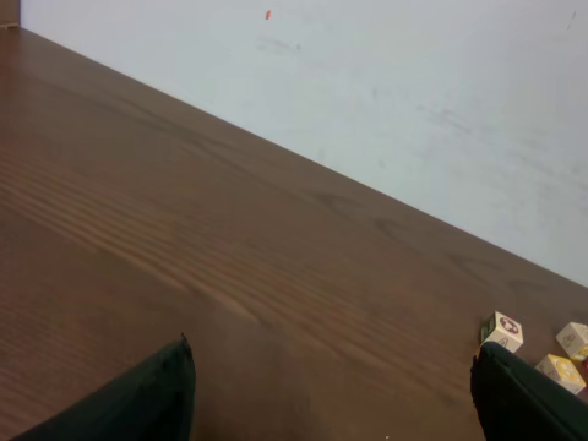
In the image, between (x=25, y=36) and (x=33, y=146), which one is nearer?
(x=33, y=146)

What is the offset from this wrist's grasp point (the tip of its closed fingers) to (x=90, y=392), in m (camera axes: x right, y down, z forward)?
(-0.125, 0.065, 0.144)

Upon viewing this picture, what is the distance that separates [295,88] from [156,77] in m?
0.210

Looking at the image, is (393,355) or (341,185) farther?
(341,185)

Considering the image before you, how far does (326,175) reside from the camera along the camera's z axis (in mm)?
587

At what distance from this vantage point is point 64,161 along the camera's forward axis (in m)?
0.405

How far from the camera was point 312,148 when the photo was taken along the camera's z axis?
0.595 meters

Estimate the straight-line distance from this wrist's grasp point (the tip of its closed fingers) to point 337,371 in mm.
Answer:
229

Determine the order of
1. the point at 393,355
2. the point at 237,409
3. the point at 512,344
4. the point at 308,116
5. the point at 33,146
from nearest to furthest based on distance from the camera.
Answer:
the point at 237,409 < the point at 393,355 < the point at 512,344 < the point at 33,146 < the point at 308,116

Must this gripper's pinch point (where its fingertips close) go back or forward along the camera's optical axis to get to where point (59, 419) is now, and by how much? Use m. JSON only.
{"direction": "back", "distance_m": 0.032}

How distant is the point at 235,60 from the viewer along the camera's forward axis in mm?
565

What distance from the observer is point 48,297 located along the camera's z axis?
0.919 feet

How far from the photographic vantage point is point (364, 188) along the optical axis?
60.0cm

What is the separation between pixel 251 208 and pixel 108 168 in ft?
0.486

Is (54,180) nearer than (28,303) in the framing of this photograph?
No

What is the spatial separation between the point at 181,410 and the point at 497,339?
366 mm

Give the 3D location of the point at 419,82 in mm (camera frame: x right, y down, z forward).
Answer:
(167, -183, 514)

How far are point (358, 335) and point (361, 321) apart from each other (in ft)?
0.057

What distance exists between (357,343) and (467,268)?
248mm

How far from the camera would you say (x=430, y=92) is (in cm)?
51.6

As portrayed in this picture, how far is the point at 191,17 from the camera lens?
0.554 meters

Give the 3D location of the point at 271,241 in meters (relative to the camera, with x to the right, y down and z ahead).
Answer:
(-0.022, 0.022, 0.411)

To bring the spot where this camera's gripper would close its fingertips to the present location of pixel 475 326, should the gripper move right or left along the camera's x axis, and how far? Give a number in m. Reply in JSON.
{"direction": "right", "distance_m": 0.189}

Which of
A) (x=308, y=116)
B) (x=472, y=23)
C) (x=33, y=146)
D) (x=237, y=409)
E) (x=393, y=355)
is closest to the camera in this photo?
(x=237, y=409)

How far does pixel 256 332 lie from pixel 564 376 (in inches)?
11.38

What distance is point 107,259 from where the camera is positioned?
1.061ft

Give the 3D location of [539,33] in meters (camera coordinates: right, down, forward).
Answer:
(0.300, -0.229, 0.455)
